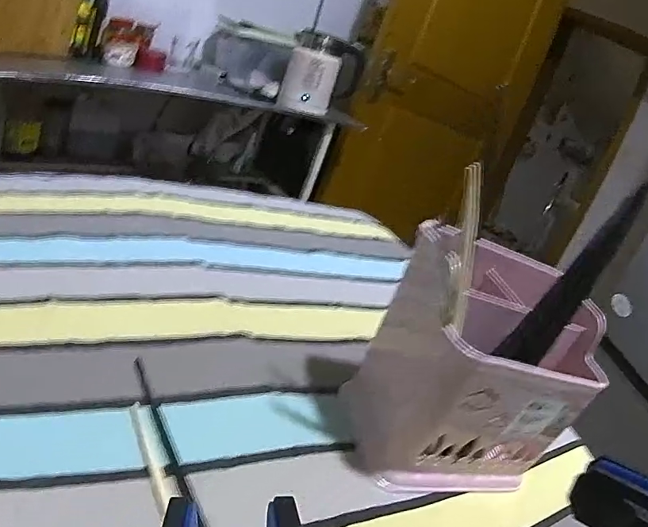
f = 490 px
| range to the spot at column 119, row 317 (cm) | 32 |
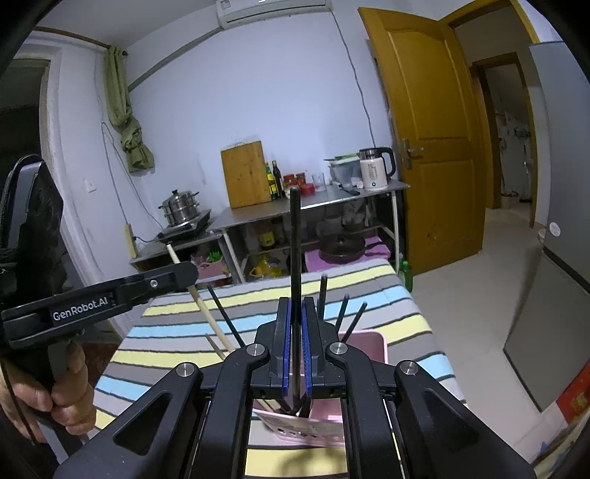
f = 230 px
| range to the spot at column 229, row 234 (cm) | 133 |
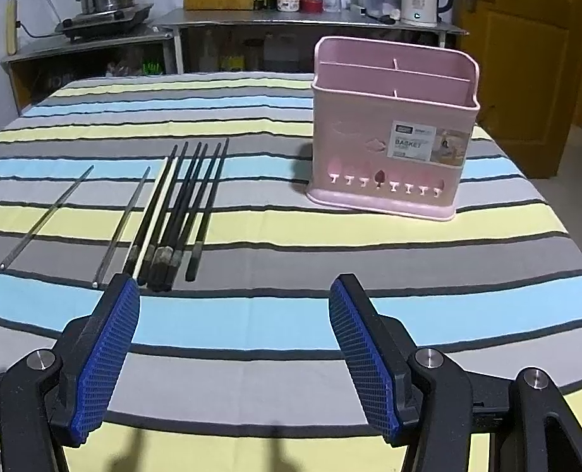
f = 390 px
| range to the spot at column 143, row 351 (cm) | 23 |
